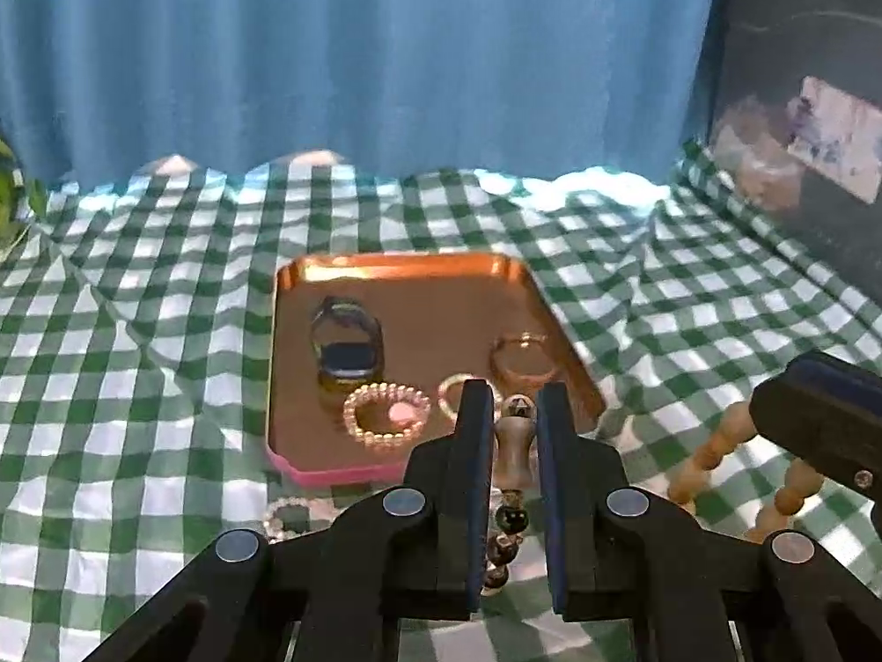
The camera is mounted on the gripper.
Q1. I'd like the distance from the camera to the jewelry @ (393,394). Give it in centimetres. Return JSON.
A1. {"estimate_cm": 39.5}

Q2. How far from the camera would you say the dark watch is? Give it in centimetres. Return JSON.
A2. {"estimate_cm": 40.0}

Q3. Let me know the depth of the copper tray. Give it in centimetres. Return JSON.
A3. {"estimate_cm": 50.2}

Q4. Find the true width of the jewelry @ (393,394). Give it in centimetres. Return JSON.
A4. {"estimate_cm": 6.4}

